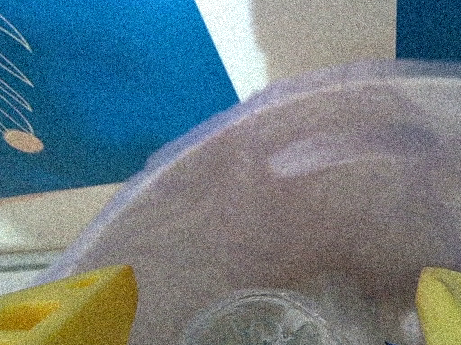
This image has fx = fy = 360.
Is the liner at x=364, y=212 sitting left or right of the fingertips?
Right.

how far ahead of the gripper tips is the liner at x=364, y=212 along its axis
0.125 m.

